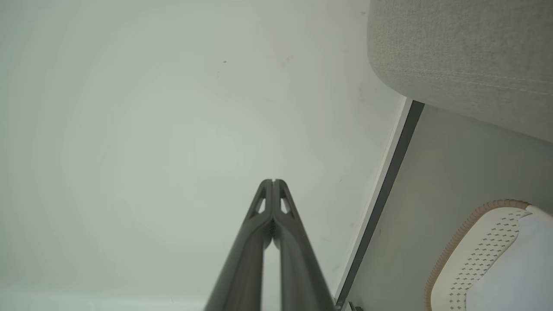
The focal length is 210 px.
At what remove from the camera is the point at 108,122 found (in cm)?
60.7

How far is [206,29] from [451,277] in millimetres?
764

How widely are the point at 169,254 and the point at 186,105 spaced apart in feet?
1.97

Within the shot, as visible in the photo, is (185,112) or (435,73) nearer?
(435,73)

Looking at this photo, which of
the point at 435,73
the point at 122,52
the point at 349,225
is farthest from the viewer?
the point at 349,225

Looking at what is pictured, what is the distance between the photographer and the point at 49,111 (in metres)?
0.58

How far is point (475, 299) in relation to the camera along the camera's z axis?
0.38 metres

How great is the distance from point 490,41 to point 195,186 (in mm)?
730

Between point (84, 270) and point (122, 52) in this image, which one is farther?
point (84, 270)

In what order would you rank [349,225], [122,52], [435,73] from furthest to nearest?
1. [349,225]
2. [122,52]
3. [435,73]

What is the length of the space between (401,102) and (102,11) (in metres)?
0.84

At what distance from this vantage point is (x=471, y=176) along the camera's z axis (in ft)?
1.60

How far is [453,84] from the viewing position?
201 mm

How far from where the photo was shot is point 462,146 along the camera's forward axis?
20.26 inches

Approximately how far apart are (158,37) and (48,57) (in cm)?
31.2

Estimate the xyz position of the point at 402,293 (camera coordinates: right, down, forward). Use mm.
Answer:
(418, 403, 686)

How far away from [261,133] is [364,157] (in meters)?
0.35

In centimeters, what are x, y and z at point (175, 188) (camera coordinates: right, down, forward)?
(-34.5, 5.4, 71.3)

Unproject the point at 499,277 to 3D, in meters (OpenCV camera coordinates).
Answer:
(0.413, 0.195, 0.362)

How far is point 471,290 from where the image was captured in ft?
1.26

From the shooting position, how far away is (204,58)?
1.802 feet

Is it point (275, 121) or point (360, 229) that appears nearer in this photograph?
point (275, 121)

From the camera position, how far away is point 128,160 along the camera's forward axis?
0.66 meters
